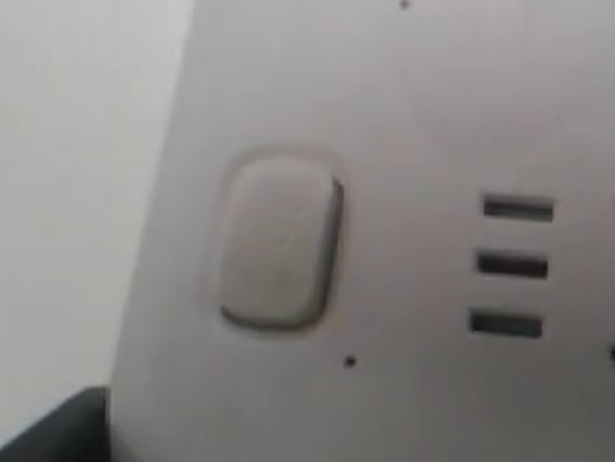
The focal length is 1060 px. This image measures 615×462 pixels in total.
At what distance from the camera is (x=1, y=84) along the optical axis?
159 mm

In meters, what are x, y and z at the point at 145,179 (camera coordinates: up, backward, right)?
(0.007, -0.151, -0.022)

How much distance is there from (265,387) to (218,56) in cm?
3.8

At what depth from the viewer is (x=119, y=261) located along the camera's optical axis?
0.147 m

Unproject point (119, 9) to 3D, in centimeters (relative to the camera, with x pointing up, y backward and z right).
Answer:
(3.2, -16.0, -2.7)

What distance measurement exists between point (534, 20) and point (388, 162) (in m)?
0.023

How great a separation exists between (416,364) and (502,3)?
0.138 ft

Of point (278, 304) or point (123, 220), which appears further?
point (123, 220)

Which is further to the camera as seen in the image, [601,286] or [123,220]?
[123,220]

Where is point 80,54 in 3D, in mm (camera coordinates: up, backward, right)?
(25, -159, -32)

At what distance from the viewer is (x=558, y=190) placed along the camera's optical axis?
0.106 meters

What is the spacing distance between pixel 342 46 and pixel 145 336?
37 mm

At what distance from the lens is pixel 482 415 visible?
3.91 inches

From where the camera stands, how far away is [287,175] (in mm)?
111

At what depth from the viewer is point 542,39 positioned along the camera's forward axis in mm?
113

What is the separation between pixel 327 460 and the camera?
3.97 inches

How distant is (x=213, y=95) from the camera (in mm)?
116

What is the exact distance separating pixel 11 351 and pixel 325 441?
0.060m

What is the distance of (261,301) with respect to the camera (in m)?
0.106

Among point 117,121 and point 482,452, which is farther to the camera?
point 117,121
